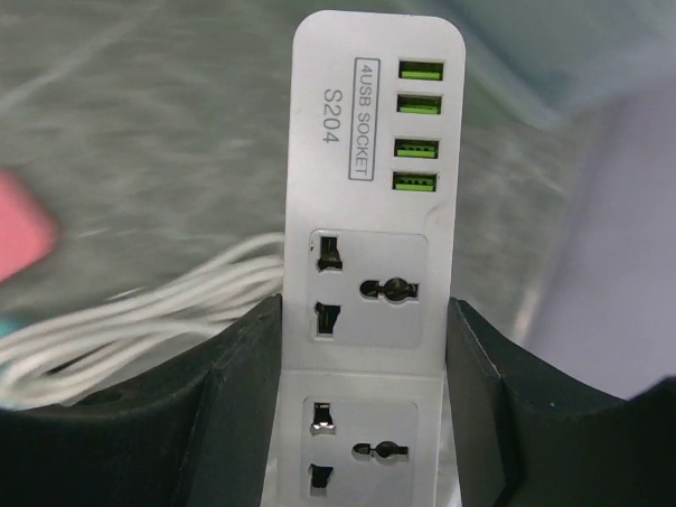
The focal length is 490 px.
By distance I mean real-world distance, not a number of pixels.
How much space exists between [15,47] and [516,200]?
0.39 metres

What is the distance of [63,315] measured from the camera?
30.2cm

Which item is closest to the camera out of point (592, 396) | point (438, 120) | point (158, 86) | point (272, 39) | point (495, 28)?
point (592, 396)

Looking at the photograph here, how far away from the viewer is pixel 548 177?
462 millimetres

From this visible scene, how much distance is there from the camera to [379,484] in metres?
0.14

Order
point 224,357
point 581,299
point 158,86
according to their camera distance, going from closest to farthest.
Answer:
point 224,357
point 158,86
point 581,299

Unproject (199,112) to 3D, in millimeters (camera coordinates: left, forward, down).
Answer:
(90, 328, -93)

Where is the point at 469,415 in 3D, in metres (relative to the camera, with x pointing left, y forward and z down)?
(-0.029, 0.105, 0.036)

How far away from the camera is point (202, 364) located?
9.5 cm

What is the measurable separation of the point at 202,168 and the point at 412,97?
225mm

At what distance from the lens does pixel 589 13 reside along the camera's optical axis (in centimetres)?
23.8

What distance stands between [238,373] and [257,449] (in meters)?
0.03

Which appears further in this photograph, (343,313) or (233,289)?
(233,289)

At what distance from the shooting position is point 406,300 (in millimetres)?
137

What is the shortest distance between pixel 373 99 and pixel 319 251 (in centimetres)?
4.5

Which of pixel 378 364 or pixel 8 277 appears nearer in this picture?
pixel 378 364

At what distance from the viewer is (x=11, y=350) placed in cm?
27.9

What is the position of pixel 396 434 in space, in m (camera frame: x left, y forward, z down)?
(-0.017, 0.141, 0.053)

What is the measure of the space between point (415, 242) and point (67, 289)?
0.25 m

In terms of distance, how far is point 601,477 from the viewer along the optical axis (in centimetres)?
4.9

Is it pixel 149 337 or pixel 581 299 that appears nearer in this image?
pixel 149 337

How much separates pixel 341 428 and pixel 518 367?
0.232ft

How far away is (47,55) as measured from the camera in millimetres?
293
